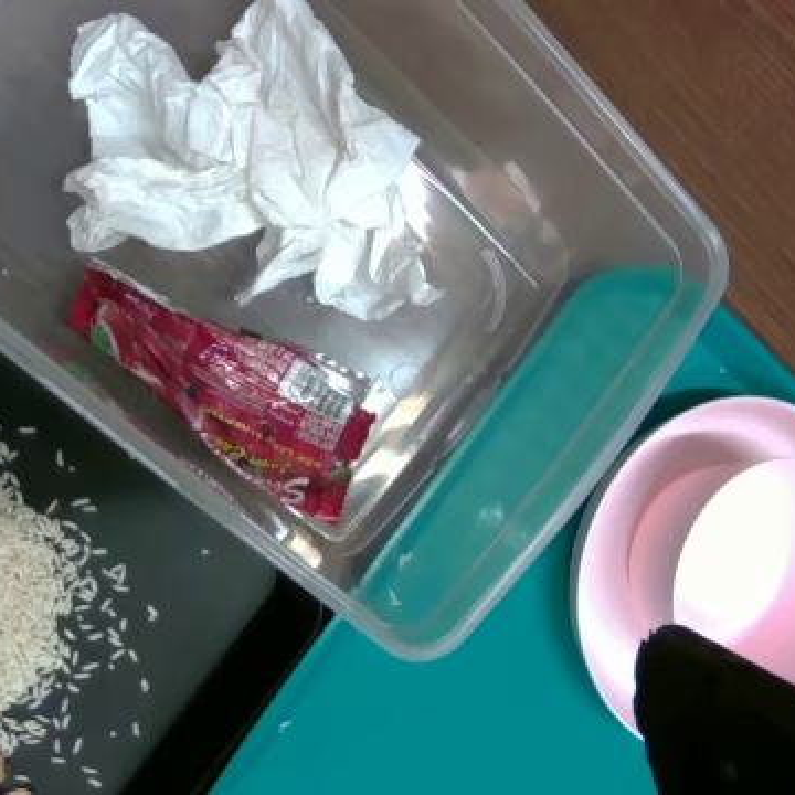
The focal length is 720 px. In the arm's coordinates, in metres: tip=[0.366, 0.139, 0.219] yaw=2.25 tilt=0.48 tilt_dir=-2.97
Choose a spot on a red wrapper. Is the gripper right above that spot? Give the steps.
Red wrapper: at (268, 400)
Spot straight below the gripper: (192, 491)
Error right in the picture ≈ 0.040 m
Error up in the picture ≈ 0.024 m
Picture right, in the arm's axes = (cos(yaw), sin(yaw)) = (cos(2.25), sin(2.25)) = (-0.628, 0.778)
Picture up, in the arm's axes = (-sin(yaw), cos(yaw)) = (-0.778, -0.628)
Move = error right × picture right + error up × picture up = 0.040 × (-0.628, 0.778) + 0.024 × (-0.778, -0.628) = (-0.044, 0.016) m
Goal = tip + move = (0.366, 0.139) + (-0.044, 0.016) = (0.322, 0.155) m
Distance to move = √((-0.044)² + 0.016²) = 0.047 m
Lined up (within 0.02 m)? 0.047 ≥ 0.02, so no
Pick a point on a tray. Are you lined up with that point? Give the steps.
Tray: at (504, 727)
Spot straight below the gripper: (192, 491)
Error right in the picture ≈ 0.165 m
Error up in the picture ≈ -0.141 m
Picture right, in the arm's axes = (cos(yaw), sin(yaw)) = (cos(2.25), sin(2.25)) = (-0.628, 0.778)
Picture up, in the arm's axes = (-sin(yaw), cos(yaw)) = (-0.778, -0.628)
Move = error right × picture right + error up × picture up = 0.165 × (-0.628, 0.778) + (-0.141) × (-0.778, -0.628) = (0.006, 0.217) m
Goal = tip + move = (0.366, 0.139) + (0.006, 0.217) = (0.372, 0.356) m
Distance to move = √(0.006² + 0.217²) = 0.217 m
Lined up (within 0.02 m)? 0.217 ≥ 0.02, so no
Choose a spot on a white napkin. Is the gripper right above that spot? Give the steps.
White napkin: at (239, 153)
Spot straight below the gripper: (192, 491)
Error right in the picture ≈ 0.021 m
Error up in the picture ≈ 0.117 m
Picture right, in the arm's axes = (cos(yaw), sin(yaw)) = (cos(2.25), sin(2.25)) = (-0.628, 0.778)
Picture up, in the arm's axes = (-sin(yaw), cos(yaw)) = (-0.778, -0.628)
Move = error right × picture right + error up × picture up = 0.021 × (-0.628, 0.778) + 0.117 × (-0.778, -0.628) = (-0.104, -0.057) m
Goal = tip + move = (0.366, 0.139) + (-0.104, -0.057) = (0.262, 0.082) m
Distance to move = √((-0.104)² + (-0.057)²) = 0.119 m
Lined up (within 0.02 m)? 0.119 ≥ 0.02, so no
